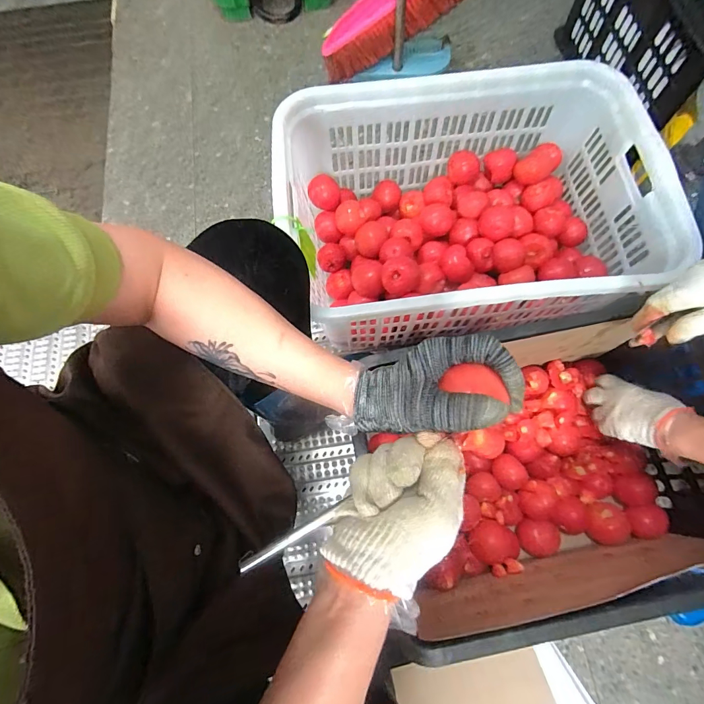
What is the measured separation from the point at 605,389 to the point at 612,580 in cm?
25.9

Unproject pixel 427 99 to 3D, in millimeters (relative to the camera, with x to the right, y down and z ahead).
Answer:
(126, -419, 648)

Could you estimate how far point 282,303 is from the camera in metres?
0.37

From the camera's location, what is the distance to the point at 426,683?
0.50 meters

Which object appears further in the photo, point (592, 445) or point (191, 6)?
point (191, 6)

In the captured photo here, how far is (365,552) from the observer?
0.25 meters

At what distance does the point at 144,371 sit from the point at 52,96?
1.38 metres

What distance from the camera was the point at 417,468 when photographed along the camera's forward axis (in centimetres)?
26.4

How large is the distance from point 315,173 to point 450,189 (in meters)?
0.26

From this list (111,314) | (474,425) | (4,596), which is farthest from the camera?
(111,314)

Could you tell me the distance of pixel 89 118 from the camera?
3.891 feet

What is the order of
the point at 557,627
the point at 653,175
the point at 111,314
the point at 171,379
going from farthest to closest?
the point at 653,175
the point at 557,627
the point at 171,379
the point at 111,314

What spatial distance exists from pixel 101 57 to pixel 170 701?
1.79m

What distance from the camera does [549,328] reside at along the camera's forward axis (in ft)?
1.66

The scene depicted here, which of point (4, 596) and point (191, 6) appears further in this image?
point (191, 6)

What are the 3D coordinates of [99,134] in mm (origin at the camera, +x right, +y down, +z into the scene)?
(-771, -666, 1205)

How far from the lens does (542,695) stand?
0.47m

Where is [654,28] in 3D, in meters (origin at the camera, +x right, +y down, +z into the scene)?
(0.586, -0.628, 0.755)

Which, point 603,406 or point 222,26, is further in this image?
point 222,26

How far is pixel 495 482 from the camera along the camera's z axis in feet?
2.01

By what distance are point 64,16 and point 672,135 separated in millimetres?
1973

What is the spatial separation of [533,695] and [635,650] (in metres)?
0.27

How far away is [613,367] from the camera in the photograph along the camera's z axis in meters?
0.64
